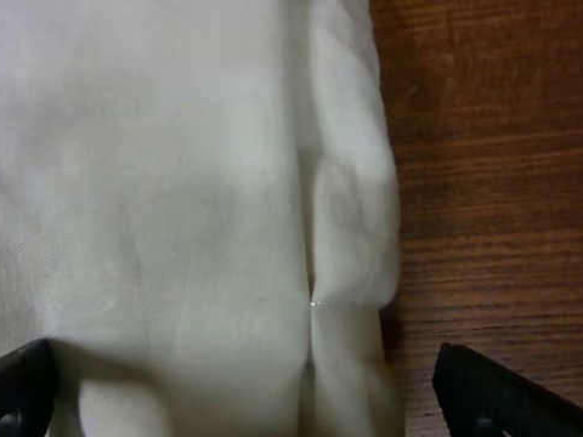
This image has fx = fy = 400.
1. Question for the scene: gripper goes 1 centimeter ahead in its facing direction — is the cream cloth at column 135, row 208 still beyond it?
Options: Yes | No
Yes
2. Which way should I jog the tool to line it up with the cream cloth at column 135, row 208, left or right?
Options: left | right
left
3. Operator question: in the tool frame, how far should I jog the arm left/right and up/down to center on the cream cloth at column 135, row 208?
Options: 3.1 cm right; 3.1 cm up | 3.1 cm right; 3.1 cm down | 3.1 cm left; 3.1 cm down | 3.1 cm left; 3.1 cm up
3.1 cm left; 3.1 cm up
